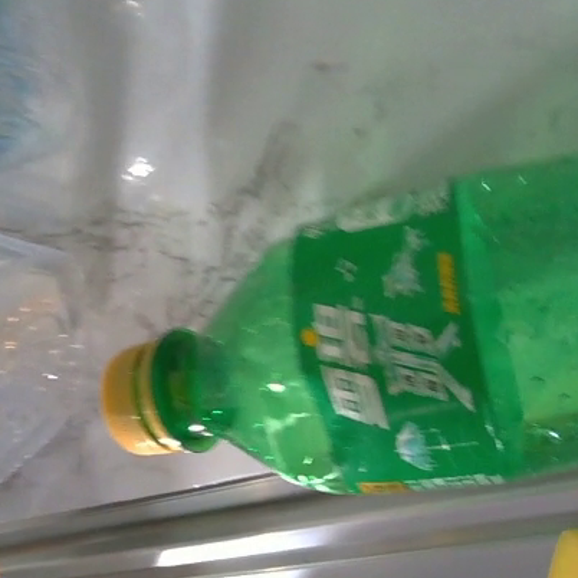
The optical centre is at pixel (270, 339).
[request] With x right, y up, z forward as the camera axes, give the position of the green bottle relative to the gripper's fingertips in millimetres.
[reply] (36, 38, -3)
